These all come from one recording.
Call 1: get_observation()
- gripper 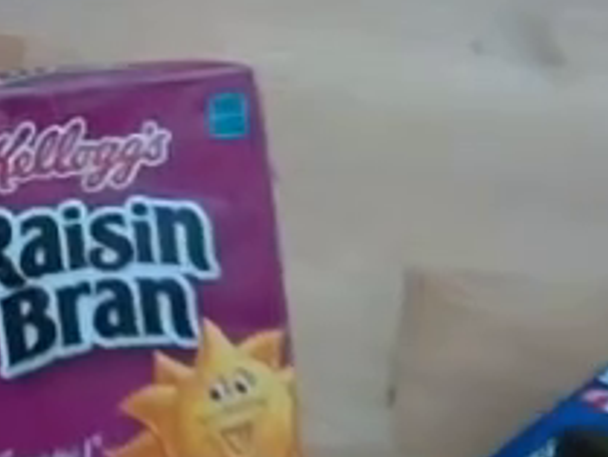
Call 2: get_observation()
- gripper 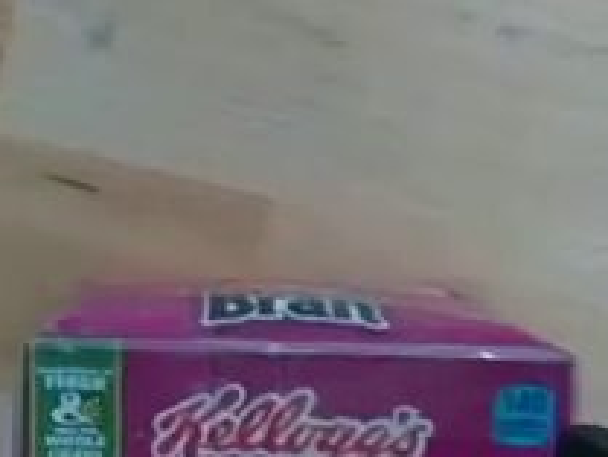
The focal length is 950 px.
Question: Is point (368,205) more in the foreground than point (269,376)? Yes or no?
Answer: no

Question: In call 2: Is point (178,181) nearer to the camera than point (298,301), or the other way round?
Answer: Point (298,301), I think.

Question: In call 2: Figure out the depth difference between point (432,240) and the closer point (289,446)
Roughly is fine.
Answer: Around 4 cm, I think.

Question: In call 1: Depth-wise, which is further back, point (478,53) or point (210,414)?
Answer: Looks like point (478,53).

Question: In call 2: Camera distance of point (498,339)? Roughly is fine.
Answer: Maybe 13 cm.

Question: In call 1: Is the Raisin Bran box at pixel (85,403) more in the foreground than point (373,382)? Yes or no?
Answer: yes

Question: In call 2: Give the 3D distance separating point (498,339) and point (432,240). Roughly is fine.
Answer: Somewhere around 4 cm.

